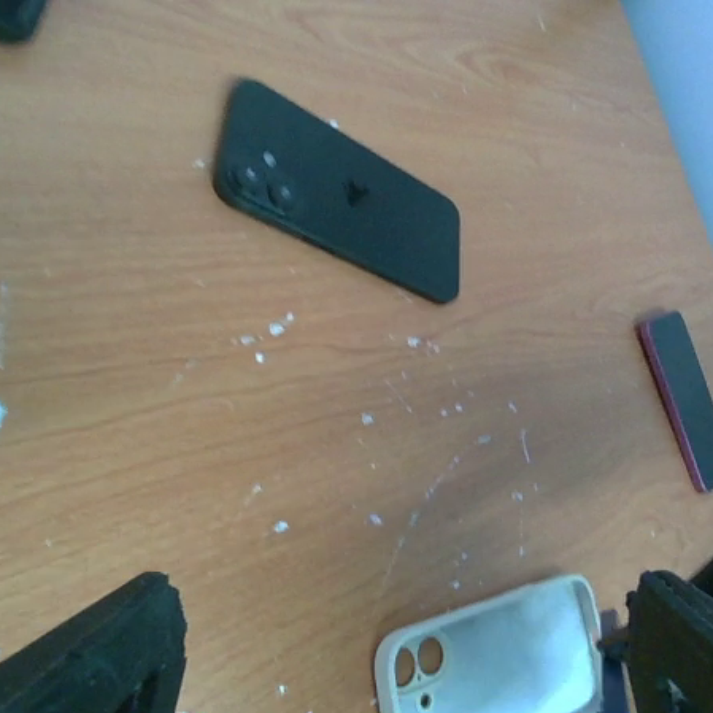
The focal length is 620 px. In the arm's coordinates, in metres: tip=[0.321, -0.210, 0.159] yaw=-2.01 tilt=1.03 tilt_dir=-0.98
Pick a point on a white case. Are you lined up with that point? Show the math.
White case: at (513, 691)
Spot straight below the gripper: (108, 625)
Offset right in the image ≈ 0.199 m
Offset up in the image ≈ -0.028 m
Image right, in the arm's axes = (cos(yaw), sin(yaw)) = (cos(-2.01), sin(-2.01)) = (-0.425, -0.905)
Image up, in the arm's axes = (-sin(yaw), cos(yaw)) = (0.905, -0.425)
Move = offset right × image right + offset up × image up = 0.199 × (-0.425, -0.905) + (-0.028) × (0.905, -0.425) = (-0.110, -0.168) m
Target = tip + move = (0.321, -0.210) + (-0.110, -0.168) = (0.211, -0.378) m
Distance to move = √((-0.110)² + (-0.168)²) = 0.201 m
Lined up (within 0.02 m)? 0.201 ≥ 0.02, so no
